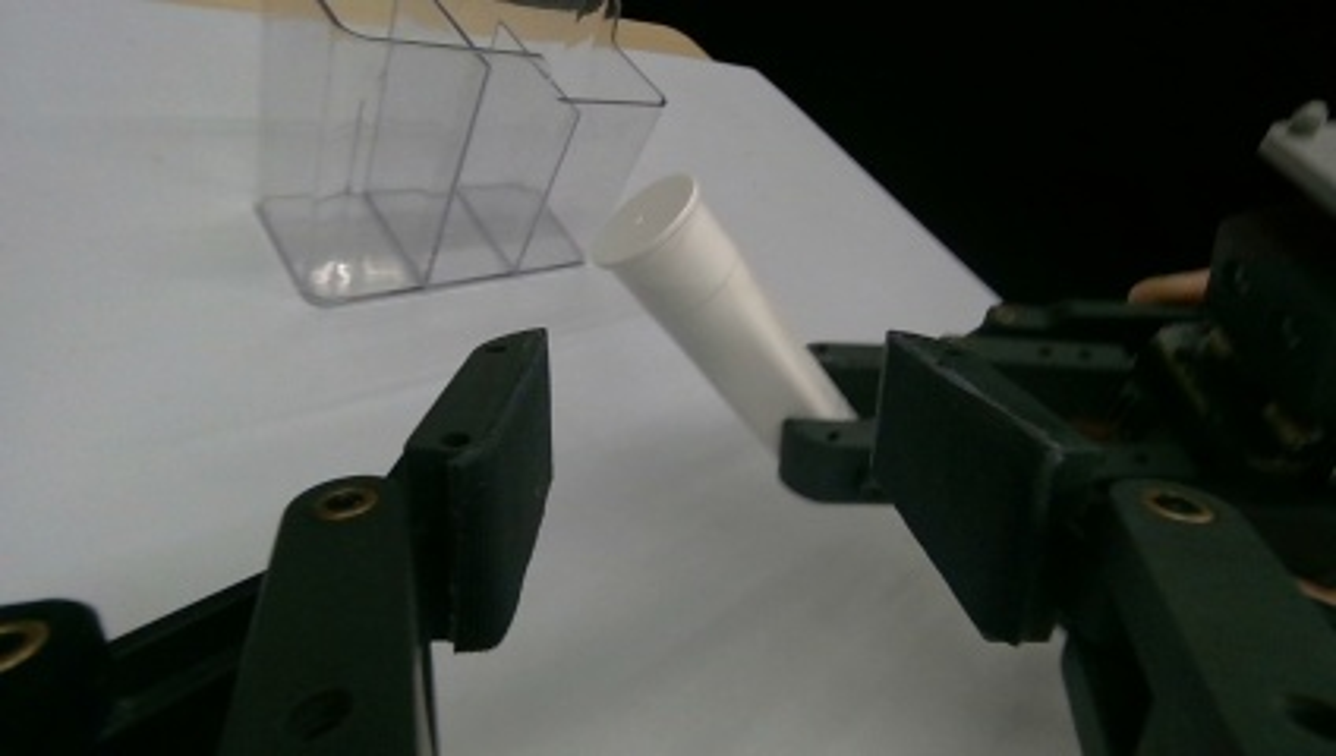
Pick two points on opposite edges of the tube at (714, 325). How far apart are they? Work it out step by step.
Actual span ~ 6.5 cm
Edges: (629, 198), (780, 423)
Span in the image = sqrt((780 - 629)**2 + (423 - 198)**2) = 271 px
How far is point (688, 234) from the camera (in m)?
0.136
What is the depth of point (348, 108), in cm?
18.8
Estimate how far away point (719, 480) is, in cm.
27.2
